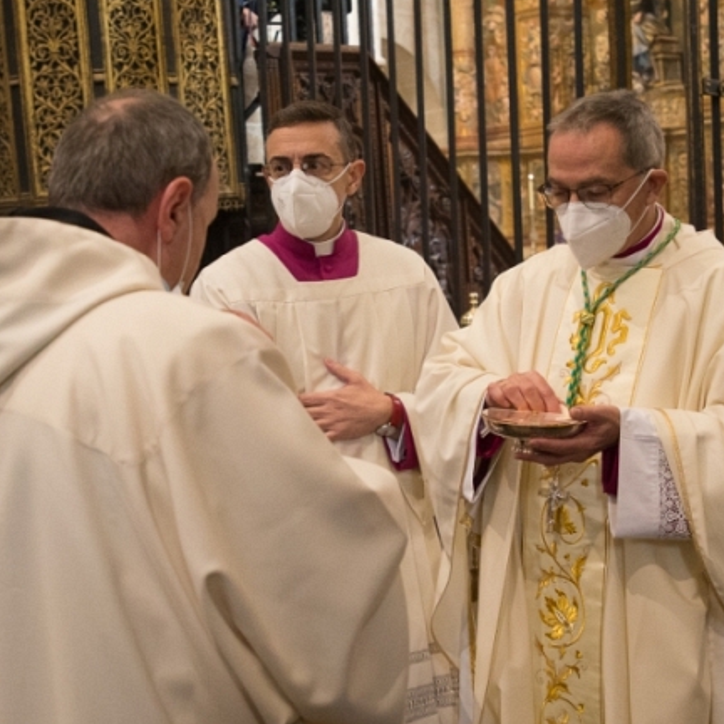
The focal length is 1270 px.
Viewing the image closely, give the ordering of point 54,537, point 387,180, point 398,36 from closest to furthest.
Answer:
point 54,537, point 387,180, point 398,36

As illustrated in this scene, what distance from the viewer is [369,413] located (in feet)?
10.5

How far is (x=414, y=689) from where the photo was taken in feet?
10.6

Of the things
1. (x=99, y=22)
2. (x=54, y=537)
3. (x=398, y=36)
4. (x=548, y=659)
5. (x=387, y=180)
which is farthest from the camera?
(x=398, y=36)

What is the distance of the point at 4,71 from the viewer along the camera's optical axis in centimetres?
460

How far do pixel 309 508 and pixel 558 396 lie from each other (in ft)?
4.72

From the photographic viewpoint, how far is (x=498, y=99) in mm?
12436

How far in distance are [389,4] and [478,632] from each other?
2434 millimetres

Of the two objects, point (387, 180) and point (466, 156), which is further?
point (466, 156)

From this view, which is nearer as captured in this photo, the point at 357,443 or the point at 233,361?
the point at 233,361

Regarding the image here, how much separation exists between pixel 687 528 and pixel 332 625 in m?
1.23

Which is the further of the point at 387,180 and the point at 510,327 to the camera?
the point at 387,180

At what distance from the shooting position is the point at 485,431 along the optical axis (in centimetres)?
298

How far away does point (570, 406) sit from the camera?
118 inches

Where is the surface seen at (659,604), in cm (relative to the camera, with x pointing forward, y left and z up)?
(282, -66, -54)

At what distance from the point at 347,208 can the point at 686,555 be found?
9.19 ft

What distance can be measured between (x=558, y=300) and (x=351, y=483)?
151 cm

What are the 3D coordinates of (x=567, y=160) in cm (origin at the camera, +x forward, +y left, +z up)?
(291, -46, 46)

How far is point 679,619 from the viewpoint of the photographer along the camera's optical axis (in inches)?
111

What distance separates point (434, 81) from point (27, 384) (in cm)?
1092

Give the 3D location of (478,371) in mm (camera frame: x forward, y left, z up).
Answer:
(3121, -284, -23)

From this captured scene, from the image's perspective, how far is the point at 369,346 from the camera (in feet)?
11.3

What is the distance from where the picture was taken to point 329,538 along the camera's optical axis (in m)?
1.74
